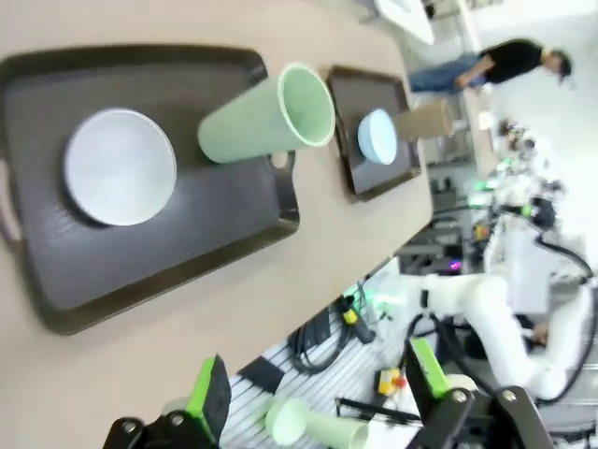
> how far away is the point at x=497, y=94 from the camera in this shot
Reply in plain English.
The distance between the lens and the point at x=497, y=94 is 299.3 centimeters.
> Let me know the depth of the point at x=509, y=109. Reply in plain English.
The point at x=509, y=109 is at a depth of 297.4 centimeters.
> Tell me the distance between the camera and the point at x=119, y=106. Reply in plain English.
The point at x=119, y=106 sits 34.4 centimeters from the camera.
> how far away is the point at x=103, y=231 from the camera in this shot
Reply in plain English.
The camera's distance to the point at x=103, y=231 comes out to 33.1 centimeters.
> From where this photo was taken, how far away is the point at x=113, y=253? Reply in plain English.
Relative to the camera, the point at x=113, y=253 sits at a depth of 34.0 centimeters.
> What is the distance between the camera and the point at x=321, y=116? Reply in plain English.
The point at x=321, y=116 sits 36.3 centimeters from the camera.
